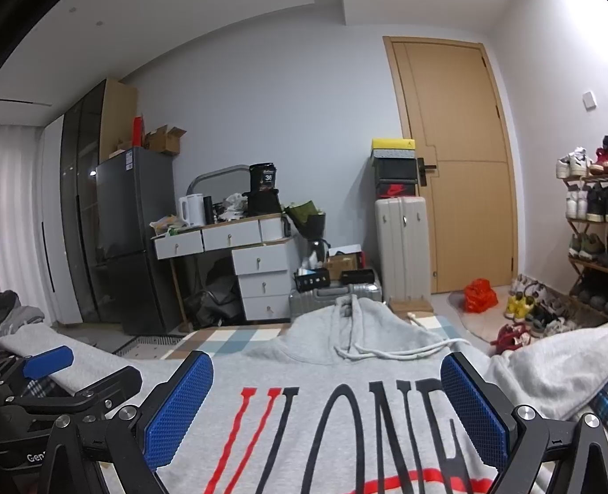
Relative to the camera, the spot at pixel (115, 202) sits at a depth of 1.60 metres.
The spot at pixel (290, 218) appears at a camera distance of 1.72 metres.
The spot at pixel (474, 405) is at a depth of 0.07 metres.
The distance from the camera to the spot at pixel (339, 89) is 1.72 metres.
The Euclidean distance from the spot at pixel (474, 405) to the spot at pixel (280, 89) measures 2.13 metres.
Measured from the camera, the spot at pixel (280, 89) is 1.79 metres away.
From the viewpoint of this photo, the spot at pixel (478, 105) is 1.55 metres away.
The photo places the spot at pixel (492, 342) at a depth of 1.03 metres.
